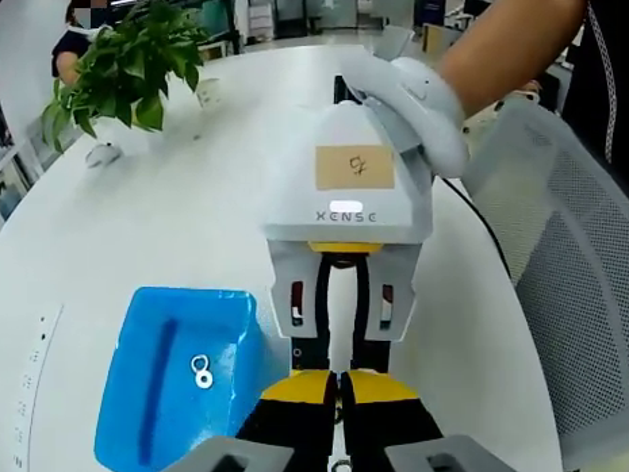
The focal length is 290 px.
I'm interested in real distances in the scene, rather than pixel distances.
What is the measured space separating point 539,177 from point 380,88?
318 mm

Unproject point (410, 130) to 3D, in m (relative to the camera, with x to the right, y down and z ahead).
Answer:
(0.033, -0.038, 0.092)

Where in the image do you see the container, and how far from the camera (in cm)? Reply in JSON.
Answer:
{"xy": [176, 379], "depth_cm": 21.5}

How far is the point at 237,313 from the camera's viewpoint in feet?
0.756

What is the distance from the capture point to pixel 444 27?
3.589 m

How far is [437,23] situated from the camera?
13.850 ft

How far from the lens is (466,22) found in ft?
11.520

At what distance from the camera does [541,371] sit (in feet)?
0.598

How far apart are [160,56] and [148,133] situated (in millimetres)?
175

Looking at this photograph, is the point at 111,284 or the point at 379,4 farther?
the point at 379,4

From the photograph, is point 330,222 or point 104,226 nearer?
point 330,222

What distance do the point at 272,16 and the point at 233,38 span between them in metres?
5.168

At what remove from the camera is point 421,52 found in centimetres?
408.9

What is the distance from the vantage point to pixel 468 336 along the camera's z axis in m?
0.224

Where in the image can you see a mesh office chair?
(602,310)

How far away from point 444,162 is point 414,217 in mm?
24

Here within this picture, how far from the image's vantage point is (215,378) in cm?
21.6

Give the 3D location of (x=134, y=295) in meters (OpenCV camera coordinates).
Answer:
(-0.165, 0.052, 0.220)

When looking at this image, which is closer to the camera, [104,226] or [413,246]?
[413,246]
